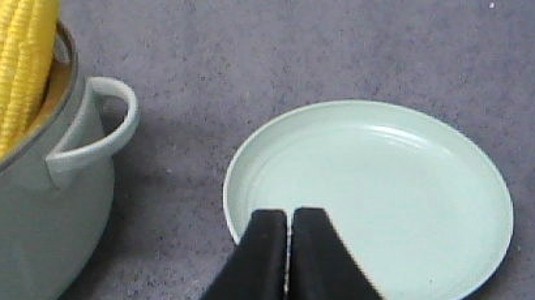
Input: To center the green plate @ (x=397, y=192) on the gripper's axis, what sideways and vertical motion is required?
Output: The alignment correction needed for the green plate @ (x=397, y=192) in gripper coordinates is 3.1 in to the right and 6.7 in down.
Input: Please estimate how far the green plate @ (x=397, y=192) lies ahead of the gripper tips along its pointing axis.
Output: The forward distance from the fingertips along the tool axis to the green plate @ (x=397, y=192) is 12.5 in.
